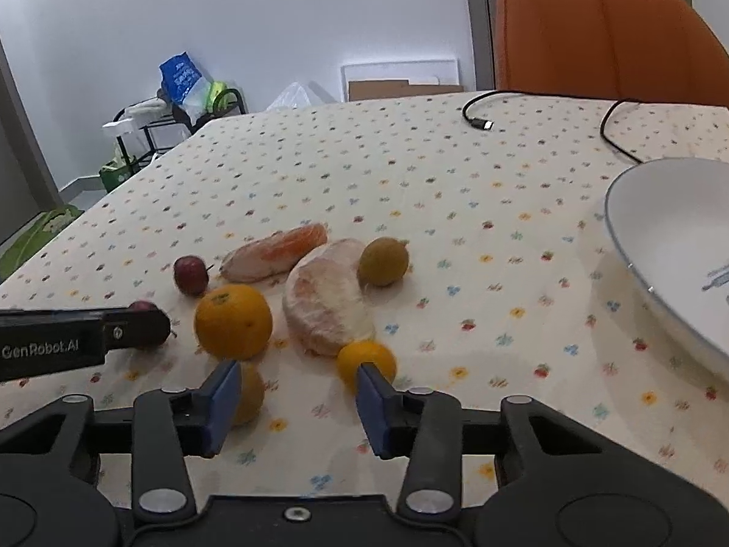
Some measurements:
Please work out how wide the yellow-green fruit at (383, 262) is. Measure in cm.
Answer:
I'd put it at 2.6 cm.
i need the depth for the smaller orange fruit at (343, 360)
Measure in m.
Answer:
Close to 0.189 m.
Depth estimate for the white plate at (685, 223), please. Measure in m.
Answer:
0.208 m.
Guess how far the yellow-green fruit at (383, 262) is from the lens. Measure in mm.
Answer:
Roughly 238 mm.
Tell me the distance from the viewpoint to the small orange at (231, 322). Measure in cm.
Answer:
Roughly 20.8 cm from the viewpoint.
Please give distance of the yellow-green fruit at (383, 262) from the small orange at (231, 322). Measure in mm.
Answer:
Somewhere around 86 mm.
